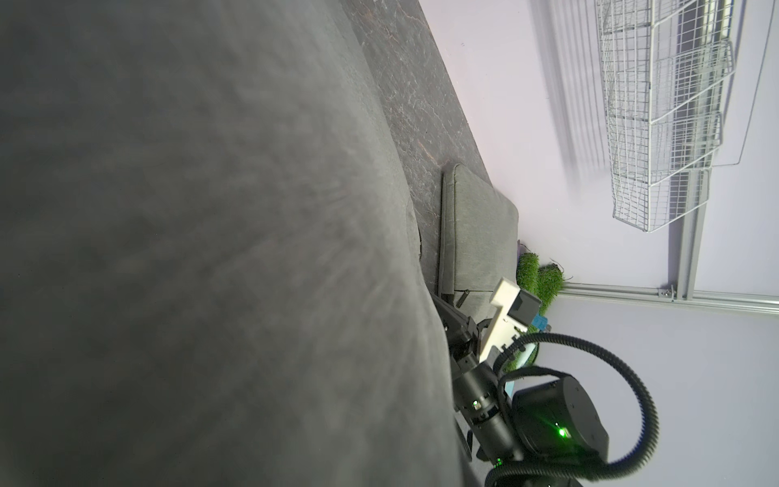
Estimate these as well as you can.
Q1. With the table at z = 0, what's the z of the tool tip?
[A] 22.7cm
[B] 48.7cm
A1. A

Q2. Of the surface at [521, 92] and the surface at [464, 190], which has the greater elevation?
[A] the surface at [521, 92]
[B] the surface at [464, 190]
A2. A

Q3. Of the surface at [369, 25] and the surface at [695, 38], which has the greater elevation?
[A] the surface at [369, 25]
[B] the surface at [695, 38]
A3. B

